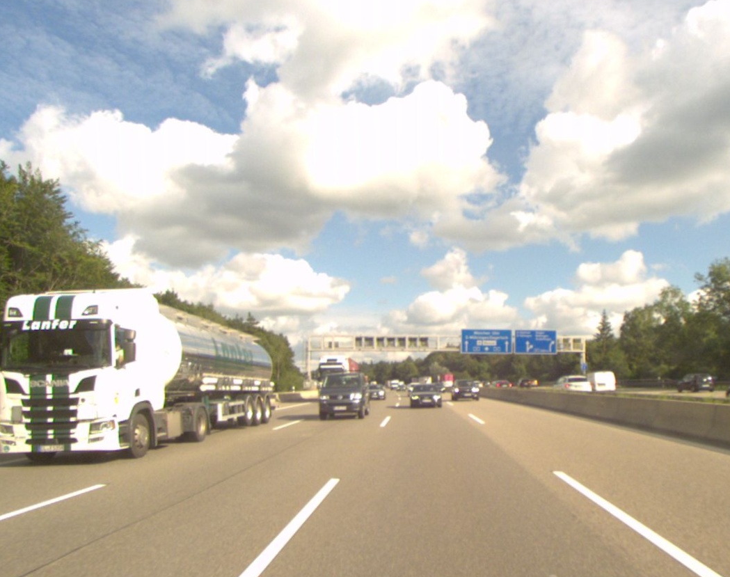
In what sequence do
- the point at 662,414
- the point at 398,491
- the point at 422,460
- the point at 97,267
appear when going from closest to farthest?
the point at 398,491
the point at 422,460
the point at 662,414
the point at 97,267

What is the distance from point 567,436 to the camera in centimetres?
1622

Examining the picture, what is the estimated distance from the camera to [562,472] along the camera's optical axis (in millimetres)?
10227

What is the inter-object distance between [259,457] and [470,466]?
17.1 feet

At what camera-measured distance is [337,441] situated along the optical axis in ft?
56.6

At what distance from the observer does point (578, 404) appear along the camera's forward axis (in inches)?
1006

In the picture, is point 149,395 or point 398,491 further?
point 149,395

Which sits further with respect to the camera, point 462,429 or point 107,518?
point 462,429

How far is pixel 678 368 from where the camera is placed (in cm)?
7447

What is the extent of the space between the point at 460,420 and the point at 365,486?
14974 mm

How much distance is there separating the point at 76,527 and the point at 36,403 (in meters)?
6.28

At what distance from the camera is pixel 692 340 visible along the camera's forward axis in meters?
71.6

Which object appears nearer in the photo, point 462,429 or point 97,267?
point 462,429

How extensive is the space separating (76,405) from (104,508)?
4976 mm

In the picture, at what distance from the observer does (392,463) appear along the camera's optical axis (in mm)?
12285

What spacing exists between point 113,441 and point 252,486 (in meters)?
6.99

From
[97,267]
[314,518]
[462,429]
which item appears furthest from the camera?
[97,267]

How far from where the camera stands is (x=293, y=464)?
12668 millimetres

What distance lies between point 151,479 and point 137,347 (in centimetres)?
392

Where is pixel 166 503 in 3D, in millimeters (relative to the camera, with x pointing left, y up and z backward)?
(2788, -3111, -9026)

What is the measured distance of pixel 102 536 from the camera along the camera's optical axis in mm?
7131

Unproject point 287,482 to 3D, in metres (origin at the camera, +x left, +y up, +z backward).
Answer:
(1.25, -3.28, -10.43)

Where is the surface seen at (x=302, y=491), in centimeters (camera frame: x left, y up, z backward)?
(92, -313, -951)
